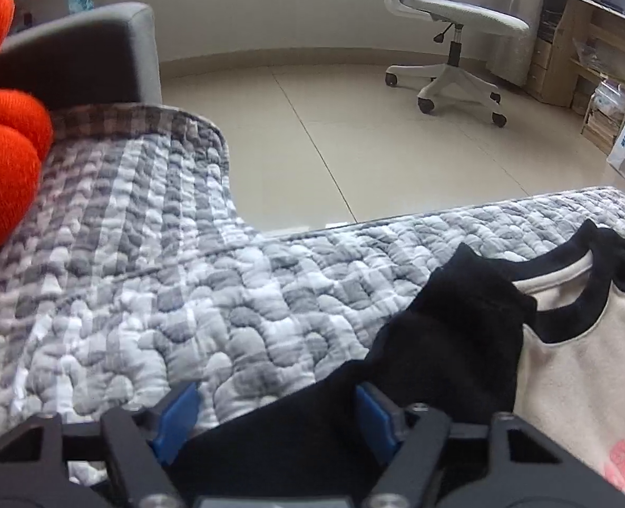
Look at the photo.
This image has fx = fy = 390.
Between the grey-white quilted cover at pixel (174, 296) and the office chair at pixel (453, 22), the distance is 154.1 cm.
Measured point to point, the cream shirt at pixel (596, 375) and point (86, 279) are 32.6 cm apart.
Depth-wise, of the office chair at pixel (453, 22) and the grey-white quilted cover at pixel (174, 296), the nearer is the grey-white quilted cover.
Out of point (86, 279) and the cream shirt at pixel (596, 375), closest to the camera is the cream shirt at pixel (596, 375).
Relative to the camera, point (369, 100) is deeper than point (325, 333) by 134.3 cm.
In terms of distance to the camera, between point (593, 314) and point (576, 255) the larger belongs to point (576, 255).
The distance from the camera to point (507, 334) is 17.3 cm.
